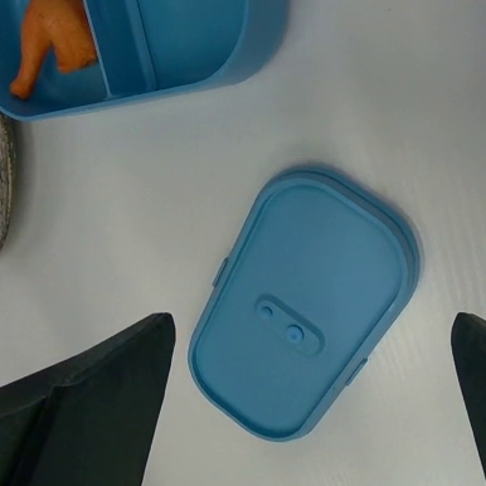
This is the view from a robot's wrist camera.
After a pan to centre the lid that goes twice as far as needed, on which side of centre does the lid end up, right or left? left
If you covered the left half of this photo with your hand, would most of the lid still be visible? yes
